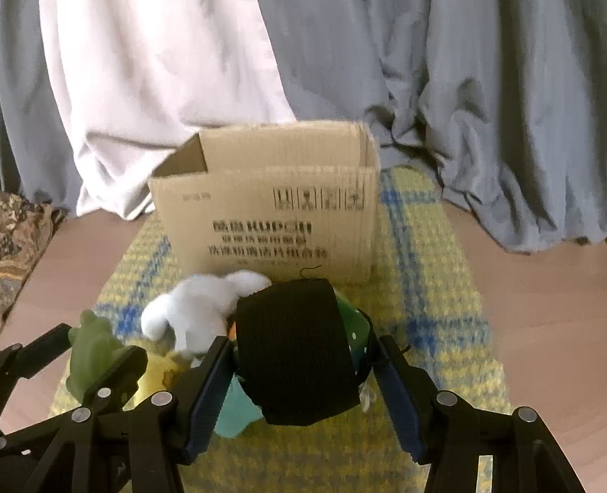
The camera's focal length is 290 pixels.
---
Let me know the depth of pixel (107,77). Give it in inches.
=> 13.1 inches
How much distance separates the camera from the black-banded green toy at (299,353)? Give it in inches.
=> 3.6 inches
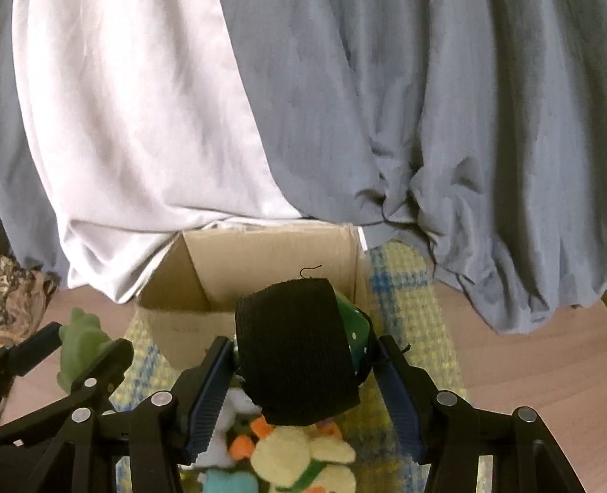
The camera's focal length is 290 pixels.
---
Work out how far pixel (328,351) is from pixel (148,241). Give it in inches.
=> 19.4 inches
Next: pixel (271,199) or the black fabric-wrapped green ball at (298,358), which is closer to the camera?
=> the black fabric-wrapped green ball at (298,358)
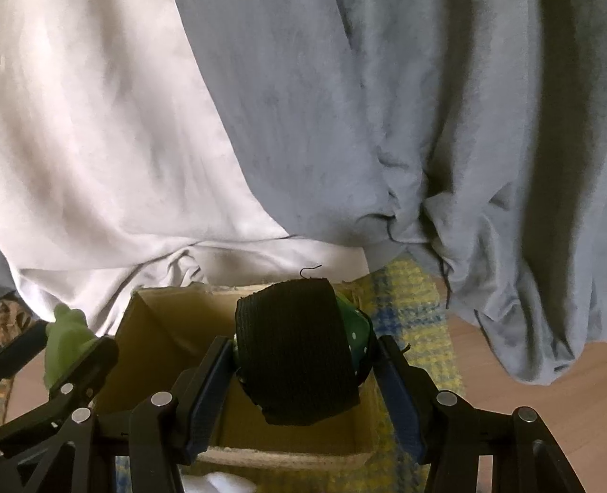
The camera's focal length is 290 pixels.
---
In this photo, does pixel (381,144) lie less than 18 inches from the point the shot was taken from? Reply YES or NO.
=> YES
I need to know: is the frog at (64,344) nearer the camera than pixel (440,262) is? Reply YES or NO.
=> YES
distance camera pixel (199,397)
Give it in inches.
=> 2.8 inches
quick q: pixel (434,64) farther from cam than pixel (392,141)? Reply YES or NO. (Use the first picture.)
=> NO
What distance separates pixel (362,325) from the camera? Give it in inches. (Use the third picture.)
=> 4.0 inches
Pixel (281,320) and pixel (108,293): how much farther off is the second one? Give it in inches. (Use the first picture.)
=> 10.3 inches
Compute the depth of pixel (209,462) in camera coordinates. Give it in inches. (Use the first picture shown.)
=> 7.7 inches
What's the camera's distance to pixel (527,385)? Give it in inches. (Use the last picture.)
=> 11.1 inches
